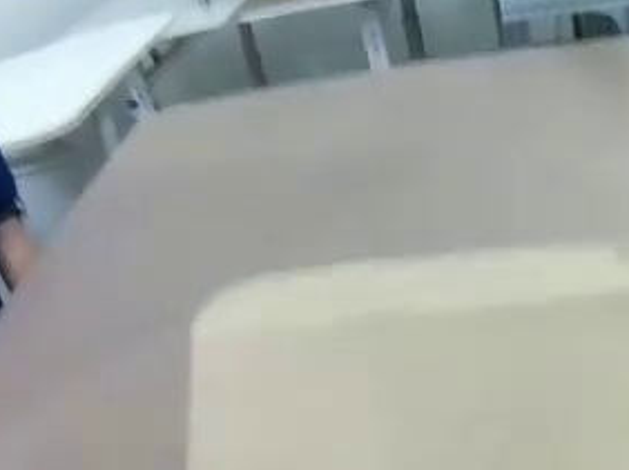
Let me check the distance from point (x=54, y=317) to point (x=502, y=54). Answer in cm. Return JSON.
Answer:
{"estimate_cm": 54.0}
Let me check the distance from point (x=12, y=261) to point (x=233, y=177). Answer in cm. Return JSON.
Answer:
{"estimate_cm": 23.0}
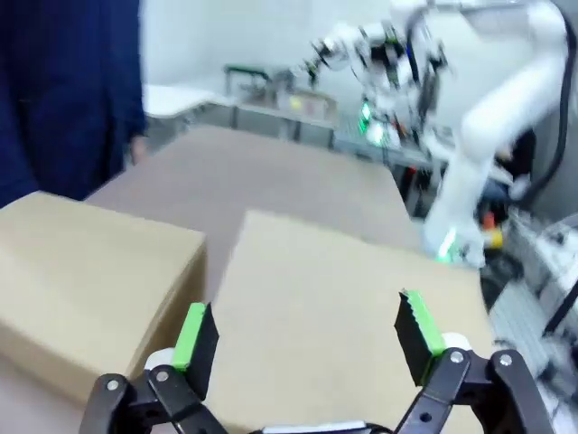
Let me check the distance from point (x=93, y=217) to point (x=90, y=12). Answer in cm. Return JSON.
Answer:
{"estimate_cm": 39.4}
Let me check the distance from point (x=147, y=222) to point (x=407, y=136). Answer in cm. Return JSON.
Answer:
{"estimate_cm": 207.8}
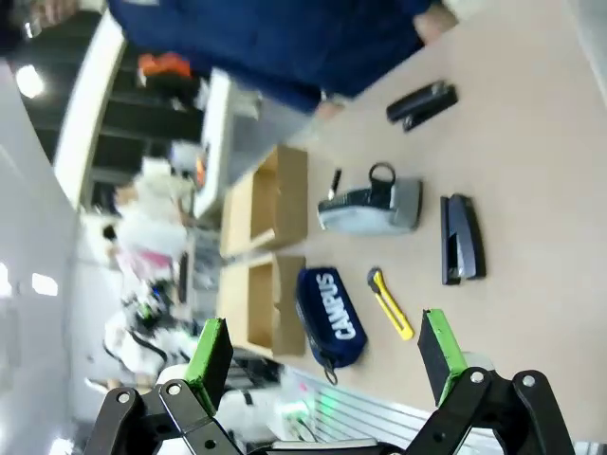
Let me check the distance from point (x=295, y=335) to point (x=204, y=400). Answer in cm. Return JSON.
Answer:
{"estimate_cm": 71.5}
Let me check the distance from point (x=356, y=272) to point (x=254, y=177). Answer in cm. Return JSON.
Answer:
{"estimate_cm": 50.3}
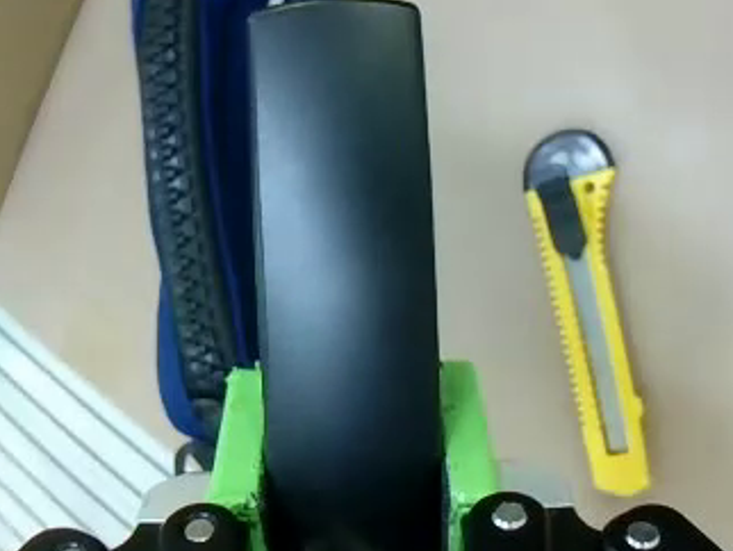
Let me check the distance from point (x=465, y=313) to point (x=388, y=144). Answer in cm. Return JSON.
Answer:
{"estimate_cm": 22.5}
Let me check the distance from point (x=709, y=310) to point (x=48, y=128). Answer in cm. Return JSON.
Answer:
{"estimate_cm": 32.6}
